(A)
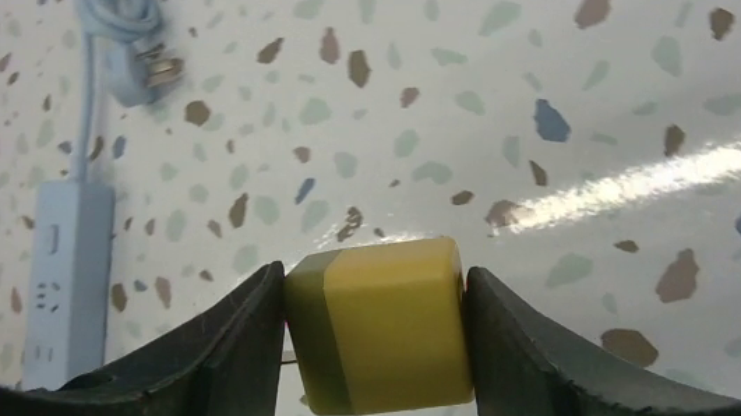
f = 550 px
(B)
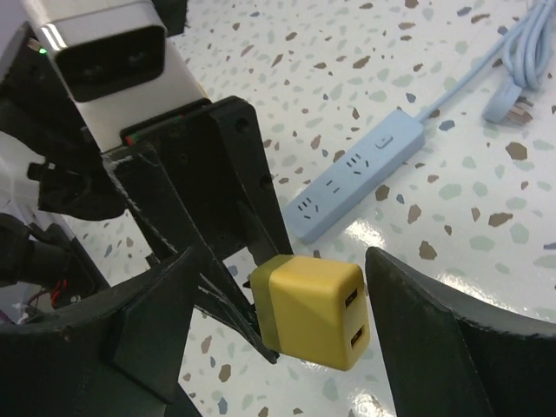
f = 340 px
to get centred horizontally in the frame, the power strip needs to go left.
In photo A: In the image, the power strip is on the left.
